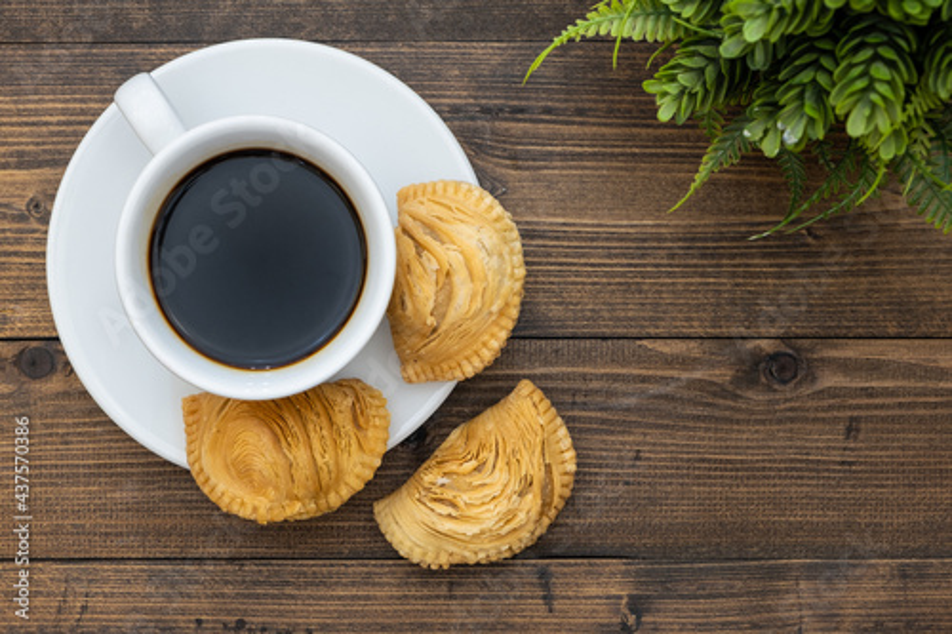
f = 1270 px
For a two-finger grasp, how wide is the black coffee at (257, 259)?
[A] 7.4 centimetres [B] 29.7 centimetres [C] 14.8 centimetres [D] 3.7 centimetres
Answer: [A]
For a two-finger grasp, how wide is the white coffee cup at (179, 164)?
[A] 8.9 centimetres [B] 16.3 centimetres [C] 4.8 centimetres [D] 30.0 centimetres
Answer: [A]
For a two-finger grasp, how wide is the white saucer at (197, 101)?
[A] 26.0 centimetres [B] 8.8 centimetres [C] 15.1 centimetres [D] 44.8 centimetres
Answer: [C]
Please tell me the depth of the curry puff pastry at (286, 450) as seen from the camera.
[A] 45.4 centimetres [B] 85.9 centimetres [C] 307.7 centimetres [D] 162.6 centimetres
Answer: [A]
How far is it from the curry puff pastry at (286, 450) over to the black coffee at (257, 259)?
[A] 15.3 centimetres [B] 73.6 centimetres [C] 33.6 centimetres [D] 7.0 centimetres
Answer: [D]
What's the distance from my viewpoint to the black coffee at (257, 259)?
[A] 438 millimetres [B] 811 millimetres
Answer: [A]
